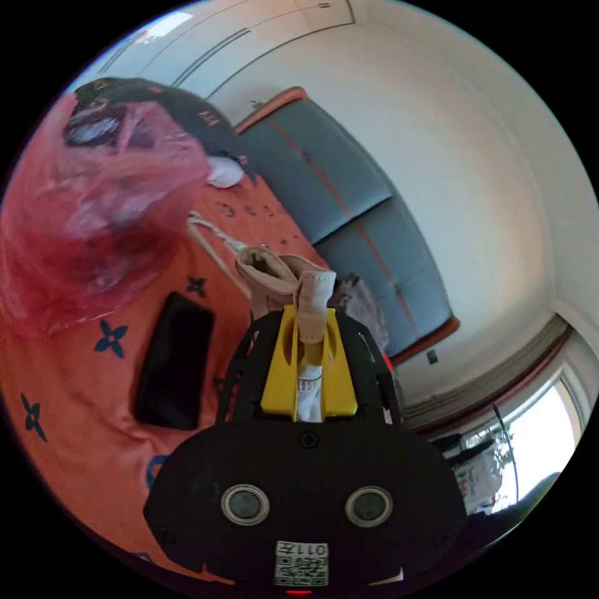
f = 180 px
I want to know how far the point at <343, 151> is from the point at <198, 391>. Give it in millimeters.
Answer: 1129 millimetres
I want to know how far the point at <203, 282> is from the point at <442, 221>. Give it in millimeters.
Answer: 1270 millimetres
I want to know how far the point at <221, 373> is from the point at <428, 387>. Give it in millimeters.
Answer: 1835 millimetres
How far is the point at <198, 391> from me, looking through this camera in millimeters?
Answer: 175 millimetres
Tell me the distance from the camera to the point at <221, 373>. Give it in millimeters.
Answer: 218 millimetres
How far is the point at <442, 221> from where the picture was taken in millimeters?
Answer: 813 millimetres
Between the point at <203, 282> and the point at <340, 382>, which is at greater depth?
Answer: the point at <203, 282>
